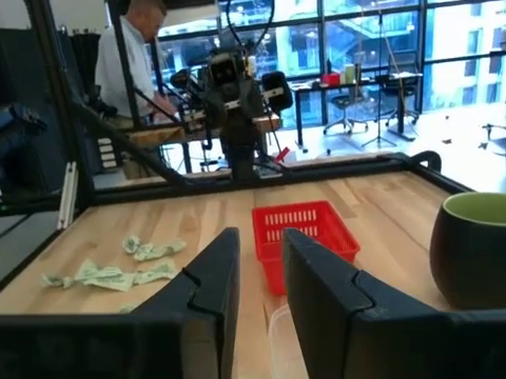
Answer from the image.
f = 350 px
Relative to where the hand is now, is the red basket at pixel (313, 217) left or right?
Right.
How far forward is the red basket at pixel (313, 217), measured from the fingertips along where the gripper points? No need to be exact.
37cm.
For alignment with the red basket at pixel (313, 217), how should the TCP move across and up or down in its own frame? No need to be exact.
Right: 10cm / down: 16cm.
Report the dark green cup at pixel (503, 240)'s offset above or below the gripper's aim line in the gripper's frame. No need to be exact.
Down: 8cm.
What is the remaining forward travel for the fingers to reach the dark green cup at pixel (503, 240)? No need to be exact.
16cm.
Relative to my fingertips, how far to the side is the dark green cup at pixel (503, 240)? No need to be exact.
Right: 21cm.
